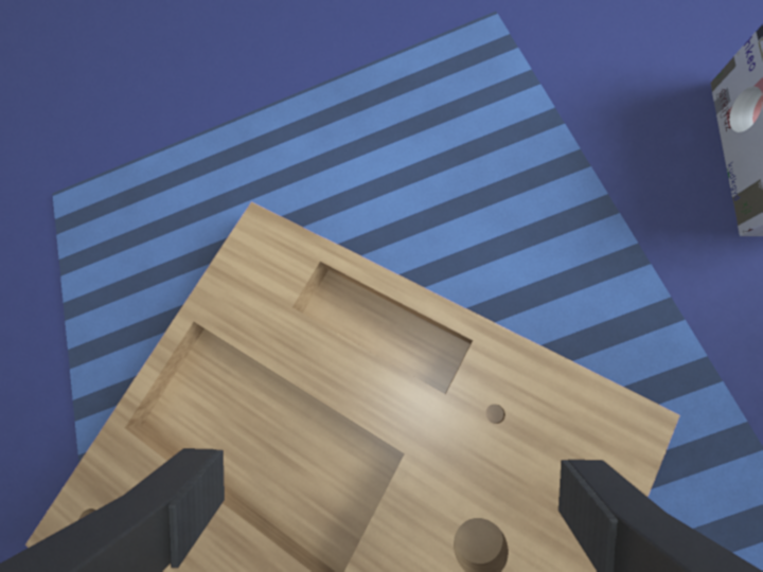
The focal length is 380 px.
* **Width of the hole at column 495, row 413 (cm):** 0.7 centimetres
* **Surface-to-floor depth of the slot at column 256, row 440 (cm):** 1.0 centimetres
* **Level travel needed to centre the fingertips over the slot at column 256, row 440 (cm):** 5.7 centimetres
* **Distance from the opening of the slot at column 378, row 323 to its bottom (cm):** 1.3 centimetres
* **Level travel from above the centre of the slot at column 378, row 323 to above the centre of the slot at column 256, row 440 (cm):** 6.4 centimetres
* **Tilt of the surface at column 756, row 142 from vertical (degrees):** 0°
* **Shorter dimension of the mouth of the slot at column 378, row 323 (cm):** 2.2 centimetres
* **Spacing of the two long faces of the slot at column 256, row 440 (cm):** 4.9 centimetres
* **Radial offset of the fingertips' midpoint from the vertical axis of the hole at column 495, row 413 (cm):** 3.4 centimetres
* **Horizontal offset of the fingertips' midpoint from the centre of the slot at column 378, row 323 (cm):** 4.7 centimetres
